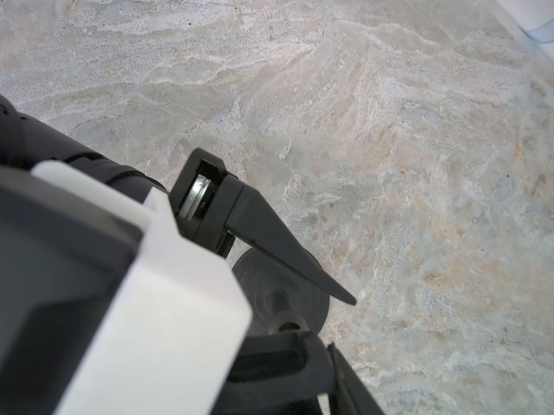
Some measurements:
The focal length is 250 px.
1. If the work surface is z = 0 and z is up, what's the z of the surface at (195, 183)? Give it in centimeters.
Roughly 17.8 cm.
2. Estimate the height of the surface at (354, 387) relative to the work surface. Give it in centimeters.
Roughly 22.2 cm.
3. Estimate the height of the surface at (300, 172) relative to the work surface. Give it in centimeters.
Roughly 0.0 cm.
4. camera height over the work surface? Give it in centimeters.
Roughly 29.4 cm.
